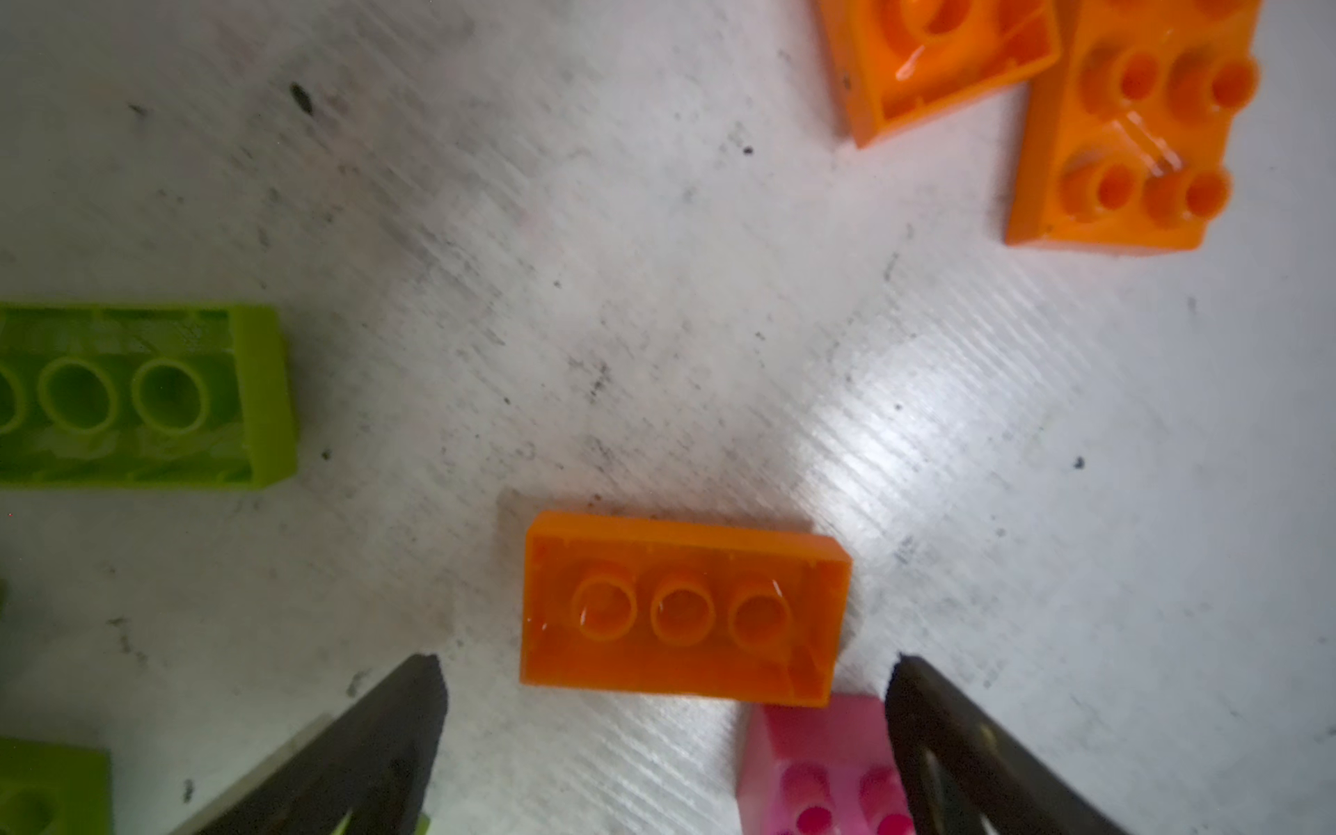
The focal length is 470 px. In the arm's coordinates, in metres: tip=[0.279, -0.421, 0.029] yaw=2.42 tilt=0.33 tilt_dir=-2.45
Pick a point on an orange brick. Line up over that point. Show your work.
Orange brick: at (683, 610)
Going straight down, the gripper lands at: (665, 679)
Gap right in the picture: about 0.004 m
Gap up in the picture: about 0.013 m
Picture right, in the arm's axes = (cos(yaw), sin(yaw)) = (cos(2.42), sin(2.42)) = (-0.751, 0.661)
Picture up, in the arm's axes = (-sin(yaw), cos(yaw)) = (-0.661, -0.751)
Move = gap right * picture right + gap up * picture up = 0.004 * (-0.751, 0.661) + 0.013 * (-0.661, -0.751) = (-0.012, -0.007) m
New position = tip + move = (0.279, -0.421) + (-0.012, -0.007) = (0.267, -0.428) m
Distance to move = sqrt((-0.012)^2 + (-0.007)^2) = 0.014 m
Lined up before moving (within 0.02 m)? 0.014 < 0.02, so yes
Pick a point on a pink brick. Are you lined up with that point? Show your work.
Pink brick: at (815, 767)
Going straight down, the gripper lands at: (665, 679)
Gap right in the picture: about 0.031 m
Gap up in the picture: about -0.017 m
Picture right, in the arm's axes = (cos(yaw), sin(yaw)) = (cos(2.42), sin(2.42)) = (-0.751, 0.661)
Picture up, in the arm's axes = (-sin(yaw), cos(yaw)) = (-0.661, -0.751)
Move = gap right * picture right + gap up * picture up = 0.031 * (-0.751, 0.661) + (-0.017) * (-0.661, -0.751) = (-0.012, 0.033) m
New position = tip + move = (0.279, -0.421) + (-0.012, 0.033) = (0.267, -0.388) m
Distance to move = sqrt((-0.012)^2 + 0.033^2) = 0.035 m
Lined up (within 0.02 m)? 0.035 >= 0.02, so no
